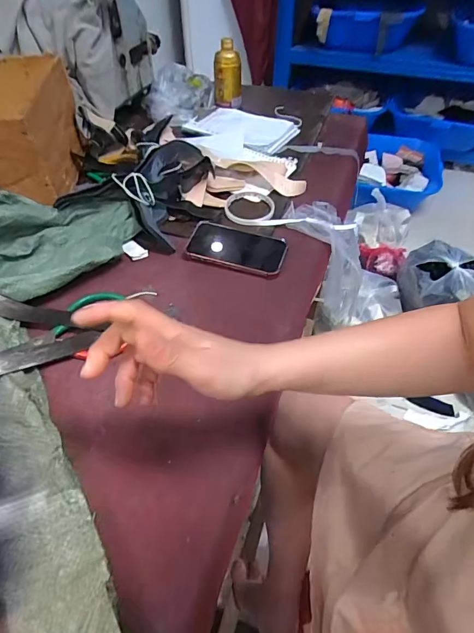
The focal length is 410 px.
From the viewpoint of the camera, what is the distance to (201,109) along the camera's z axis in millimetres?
966

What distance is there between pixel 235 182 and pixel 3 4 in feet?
1.873

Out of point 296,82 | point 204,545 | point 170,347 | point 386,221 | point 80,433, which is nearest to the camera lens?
point 170,347

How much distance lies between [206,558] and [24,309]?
37.4 centimetres

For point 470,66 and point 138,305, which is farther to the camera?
point 470,66

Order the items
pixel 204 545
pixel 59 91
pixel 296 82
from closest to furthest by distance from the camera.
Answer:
pixel 204 545
pixel 59 91
pixel 296 82

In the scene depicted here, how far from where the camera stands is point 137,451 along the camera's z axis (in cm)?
42.7

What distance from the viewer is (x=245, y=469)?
0.418 m

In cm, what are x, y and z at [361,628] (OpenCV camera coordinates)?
(12.5, 31.3, 40.8)

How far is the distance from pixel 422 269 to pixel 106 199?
961 mm

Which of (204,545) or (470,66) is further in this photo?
(470,66)

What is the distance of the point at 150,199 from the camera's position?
0.677 meters

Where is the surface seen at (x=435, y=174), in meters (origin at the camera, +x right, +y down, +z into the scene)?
(0.934, -0.669, 1.913)

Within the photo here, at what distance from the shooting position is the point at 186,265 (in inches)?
24.41

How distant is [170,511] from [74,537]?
0.279 ft

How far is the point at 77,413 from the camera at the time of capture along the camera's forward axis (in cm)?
45.3

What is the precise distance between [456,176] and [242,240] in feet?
5.636

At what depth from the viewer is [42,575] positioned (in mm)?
343

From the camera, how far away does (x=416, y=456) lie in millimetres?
485

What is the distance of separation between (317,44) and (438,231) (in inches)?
42.94

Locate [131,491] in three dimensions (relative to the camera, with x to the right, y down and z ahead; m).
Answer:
(-0.104, 0.172, 0.401)

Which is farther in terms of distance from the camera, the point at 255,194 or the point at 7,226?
the point at 255,194

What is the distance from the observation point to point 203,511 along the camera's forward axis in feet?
1.288
